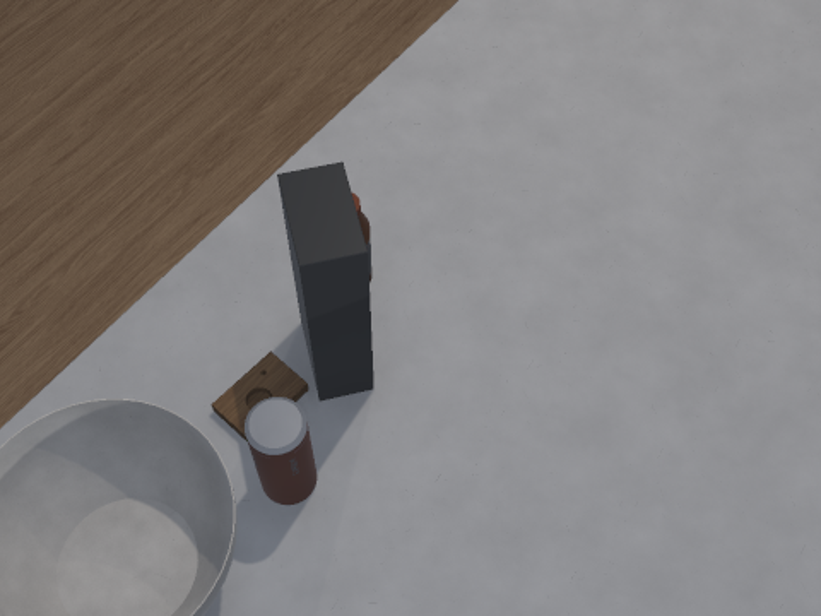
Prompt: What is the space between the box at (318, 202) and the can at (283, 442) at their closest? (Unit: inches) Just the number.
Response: 2.3

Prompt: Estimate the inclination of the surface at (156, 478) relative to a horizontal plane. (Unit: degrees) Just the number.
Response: 54

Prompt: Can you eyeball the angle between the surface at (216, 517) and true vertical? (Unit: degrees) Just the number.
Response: 30

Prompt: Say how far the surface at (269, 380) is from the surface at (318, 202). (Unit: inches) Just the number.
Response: 9.8

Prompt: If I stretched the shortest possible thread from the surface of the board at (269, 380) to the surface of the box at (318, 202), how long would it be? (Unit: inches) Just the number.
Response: 0.3

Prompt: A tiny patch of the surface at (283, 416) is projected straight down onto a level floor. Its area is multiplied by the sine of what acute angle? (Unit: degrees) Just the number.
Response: 90

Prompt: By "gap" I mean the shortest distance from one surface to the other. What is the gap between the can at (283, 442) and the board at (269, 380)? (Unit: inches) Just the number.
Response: 1.1

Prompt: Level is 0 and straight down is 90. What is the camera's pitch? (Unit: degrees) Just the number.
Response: 60

